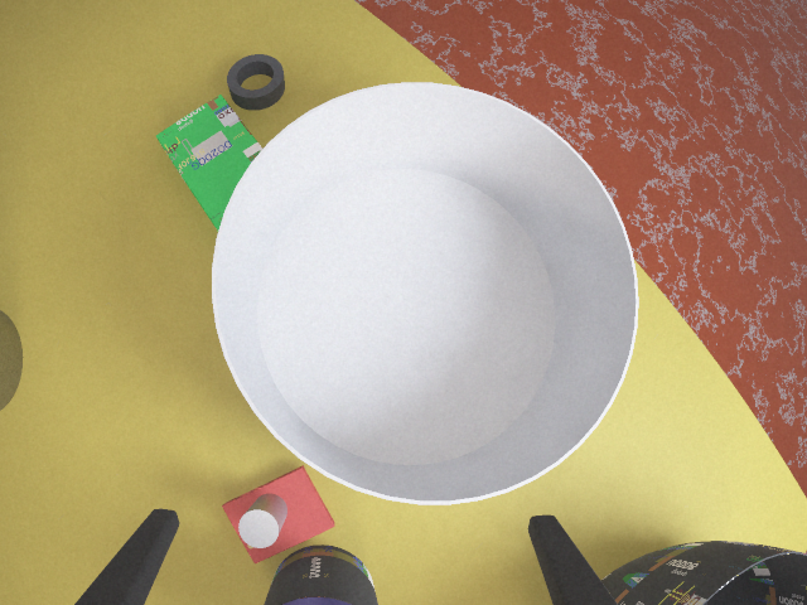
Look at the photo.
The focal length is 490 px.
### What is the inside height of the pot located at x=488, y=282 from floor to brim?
10.5 centimeters

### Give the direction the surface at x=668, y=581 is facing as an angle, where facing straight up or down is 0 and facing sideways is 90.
86°

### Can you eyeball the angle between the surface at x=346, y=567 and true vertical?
0°

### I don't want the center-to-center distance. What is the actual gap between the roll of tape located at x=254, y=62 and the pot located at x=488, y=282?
9.3 centimeters

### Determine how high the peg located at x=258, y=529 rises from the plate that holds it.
5.5 centimeters

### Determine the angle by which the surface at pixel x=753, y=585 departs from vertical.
15°

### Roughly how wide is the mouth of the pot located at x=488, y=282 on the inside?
24.3 centimeters

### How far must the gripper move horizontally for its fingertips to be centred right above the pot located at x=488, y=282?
11.9 centimeters

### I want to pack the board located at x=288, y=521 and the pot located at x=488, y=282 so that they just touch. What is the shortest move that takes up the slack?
2.2 centimeters

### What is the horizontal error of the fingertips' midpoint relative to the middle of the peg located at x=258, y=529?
6.3 centimeters

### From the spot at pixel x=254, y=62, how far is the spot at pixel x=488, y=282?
27.3 centimeters

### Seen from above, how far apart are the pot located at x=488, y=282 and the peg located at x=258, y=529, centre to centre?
17.8 centimeters

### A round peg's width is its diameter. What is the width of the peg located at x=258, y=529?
2.4 centimeters

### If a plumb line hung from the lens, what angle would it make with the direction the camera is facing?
14°

